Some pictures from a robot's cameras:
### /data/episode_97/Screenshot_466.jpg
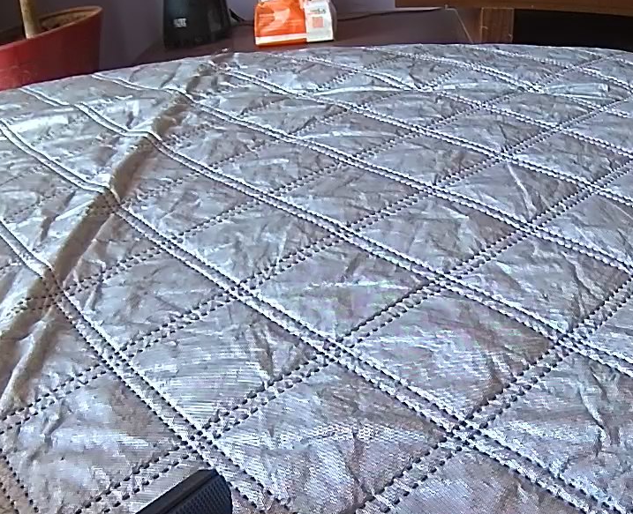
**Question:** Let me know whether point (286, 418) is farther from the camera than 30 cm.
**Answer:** No.

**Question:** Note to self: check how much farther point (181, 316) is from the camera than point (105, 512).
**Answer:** 5.6 cm.

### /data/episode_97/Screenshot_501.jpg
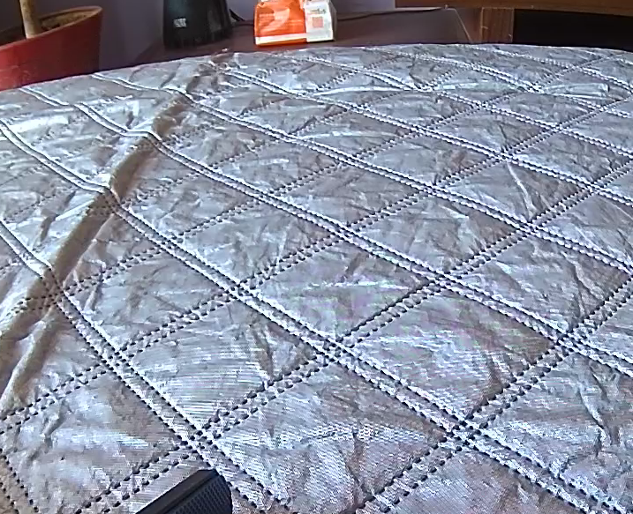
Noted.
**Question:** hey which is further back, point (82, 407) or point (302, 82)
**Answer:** Point (302, 82).

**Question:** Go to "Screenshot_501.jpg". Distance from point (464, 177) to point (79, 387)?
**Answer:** 16.9 cm.

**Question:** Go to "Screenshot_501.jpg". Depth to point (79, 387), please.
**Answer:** 17.7 cm.

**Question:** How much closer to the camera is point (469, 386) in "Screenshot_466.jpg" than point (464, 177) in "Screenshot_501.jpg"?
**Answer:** 8.8 cm.

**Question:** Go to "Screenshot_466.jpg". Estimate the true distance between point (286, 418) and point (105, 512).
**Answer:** 5.3 cm.

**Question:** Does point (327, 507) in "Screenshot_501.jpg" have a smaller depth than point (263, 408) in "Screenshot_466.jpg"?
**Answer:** Yes.

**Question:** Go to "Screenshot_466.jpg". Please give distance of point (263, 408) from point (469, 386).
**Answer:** 5.6 cm.

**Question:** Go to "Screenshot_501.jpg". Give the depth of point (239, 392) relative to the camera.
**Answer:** 16.8 cm.

